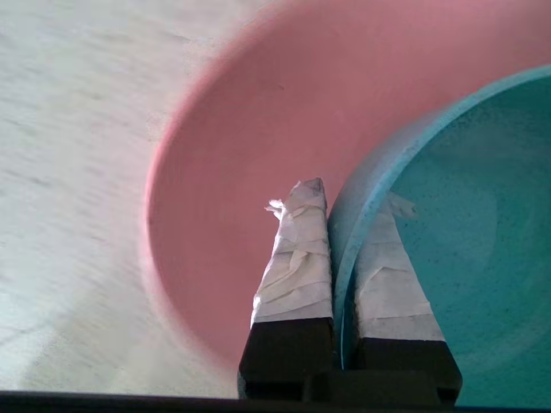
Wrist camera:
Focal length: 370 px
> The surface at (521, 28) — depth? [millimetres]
Its depth is about 125 millimetres.
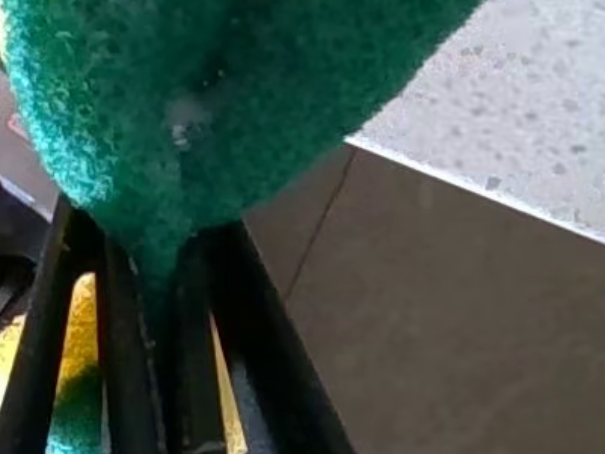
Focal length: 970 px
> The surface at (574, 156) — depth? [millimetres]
Its depth is about 295 millimetres.
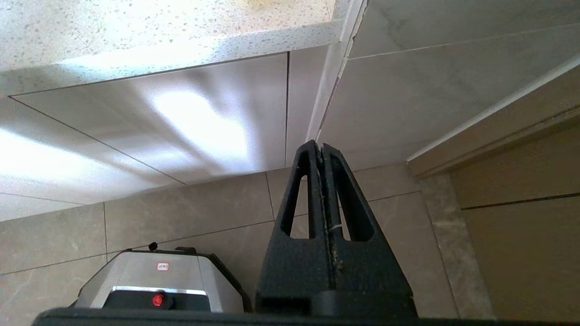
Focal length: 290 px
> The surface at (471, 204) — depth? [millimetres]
Its depth is about 1241 millimetres.
